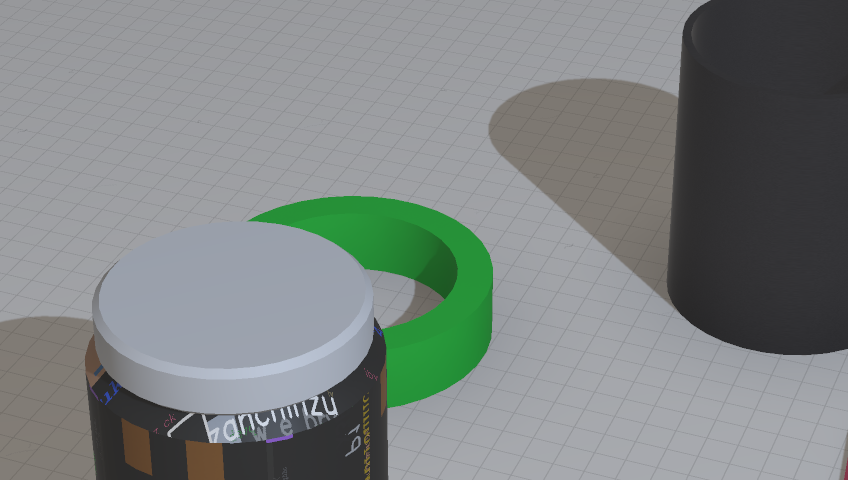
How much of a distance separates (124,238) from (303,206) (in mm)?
75

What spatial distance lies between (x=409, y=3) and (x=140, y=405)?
45.7 cm

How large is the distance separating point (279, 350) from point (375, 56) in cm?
40.5

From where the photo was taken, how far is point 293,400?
60.3 cm

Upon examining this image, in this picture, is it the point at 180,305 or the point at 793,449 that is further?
the point at 793,449

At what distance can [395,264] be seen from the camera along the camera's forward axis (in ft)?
2.77

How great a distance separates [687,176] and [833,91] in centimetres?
7.6

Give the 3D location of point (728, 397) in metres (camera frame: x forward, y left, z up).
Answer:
(0.782, -0.103, -0.053)

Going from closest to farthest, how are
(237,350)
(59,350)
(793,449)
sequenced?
(237,350), (793,449), (59,350)

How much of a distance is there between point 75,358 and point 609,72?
0.29 metres

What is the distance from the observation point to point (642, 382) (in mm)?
789

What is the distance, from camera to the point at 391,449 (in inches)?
29.85

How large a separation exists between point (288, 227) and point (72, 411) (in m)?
0.16

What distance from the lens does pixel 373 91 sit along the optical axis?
0.97 meters

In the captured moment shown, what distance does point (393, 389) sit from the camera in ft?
2.54

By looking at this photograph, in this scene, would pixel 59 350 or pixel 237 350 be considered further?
pixel 59 350

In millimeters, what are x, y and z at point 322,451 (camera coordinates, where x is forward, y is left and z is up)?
(613, 27, -56)

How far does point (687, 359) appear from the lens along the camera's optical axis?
0.80 metres

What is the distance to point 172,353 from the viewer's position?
0.60 metres

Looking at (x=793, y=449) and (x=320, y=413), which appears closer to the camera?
(x=320, y=413)

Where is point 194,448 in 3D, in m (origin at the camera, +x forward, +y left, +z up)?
(0.603, 0.060, -0.055)

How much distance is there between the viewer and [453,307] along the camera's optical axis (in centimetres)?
78.6

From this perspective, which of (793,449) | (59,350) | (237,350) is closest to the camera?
(237,350)
